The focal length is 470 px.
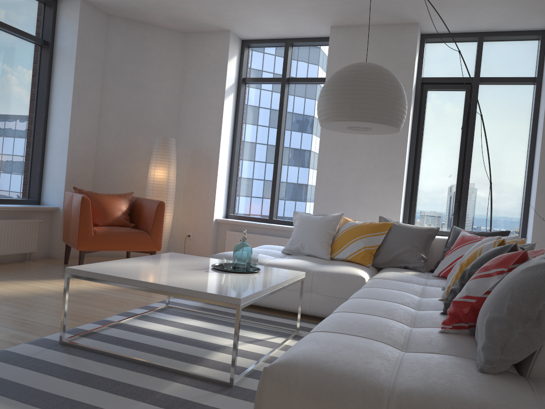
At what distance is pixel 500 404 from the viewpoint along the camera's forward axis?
52.7 inches

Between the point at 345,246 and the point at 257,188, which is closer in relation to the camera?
the point at 345,246

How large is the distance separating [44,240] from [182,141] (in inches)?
80.6

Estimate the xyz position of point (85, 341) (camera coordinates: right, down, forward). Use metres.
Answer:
(-1.08, 0.79, 2.73)

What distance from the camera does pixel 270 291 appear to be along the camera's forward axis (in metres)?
2.66

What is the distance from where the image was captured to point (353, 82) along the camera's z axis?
2934 mm

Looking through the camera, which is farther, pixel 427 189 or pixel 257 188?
pixel 257 188

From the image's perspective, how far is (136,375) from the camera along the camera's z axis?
7.61 ft

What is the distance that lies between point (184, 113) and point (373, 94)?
3.80 meters

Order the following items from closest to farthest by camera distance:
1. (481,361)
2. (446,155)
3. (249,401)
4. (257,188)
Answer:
(481,361) < (249,401) < (446,155) < (257,188)

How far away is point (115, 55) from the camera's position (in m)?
5.88

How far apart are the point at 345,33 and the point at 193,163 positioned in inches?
97.0

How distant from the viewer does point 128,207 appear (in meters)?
5.25

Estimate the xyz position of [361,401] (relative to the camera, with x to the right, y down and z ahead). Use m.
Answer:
(0.26, 0.58, 1.39)

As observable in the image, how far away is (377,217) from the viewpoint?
5314 millimetres

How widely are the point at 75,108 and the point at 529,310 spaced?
17.1ft

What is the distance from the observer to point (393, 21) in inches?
205

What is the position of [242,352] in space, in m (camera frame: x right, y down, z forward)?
(-0.17, 0.88, 2.80)

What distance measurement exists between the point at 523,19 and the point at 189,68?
3.91 meters

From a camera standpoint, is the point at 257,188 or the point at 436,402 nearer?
the point at 436,402

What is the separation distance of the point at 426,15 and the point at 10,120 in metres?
4.65

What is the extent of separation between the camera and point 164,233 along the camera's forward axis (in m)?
5.75

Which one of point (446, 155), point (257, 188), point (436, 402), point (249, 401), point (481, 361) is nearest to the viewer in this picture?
point (436, 402)
